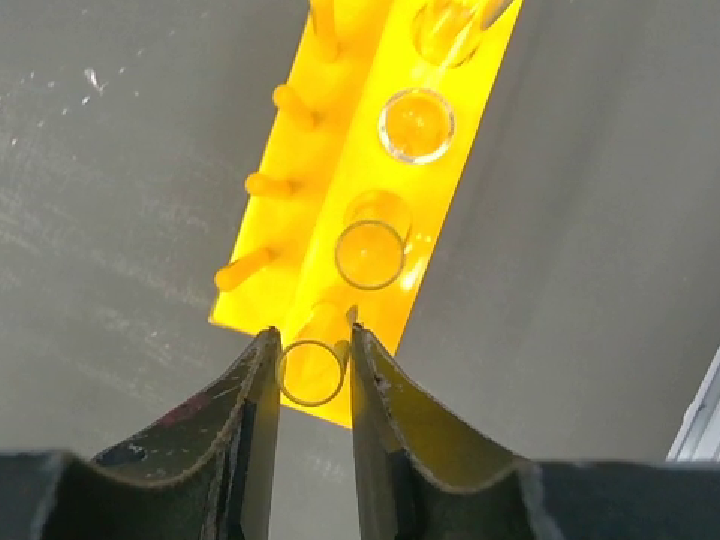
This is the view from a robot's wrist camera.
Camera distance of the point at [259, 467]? 10.6 centimetres
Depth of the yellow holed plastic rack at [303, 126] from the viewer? 25.9 centimetres
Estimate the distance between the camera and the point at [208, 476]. 6.6 centimetres
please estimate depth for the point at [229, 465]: 7.5 centimetres
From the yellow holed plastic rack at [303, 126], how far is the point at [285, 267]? 6.4 centimetres
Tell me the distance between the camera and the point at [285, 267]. 26.7 centimetres
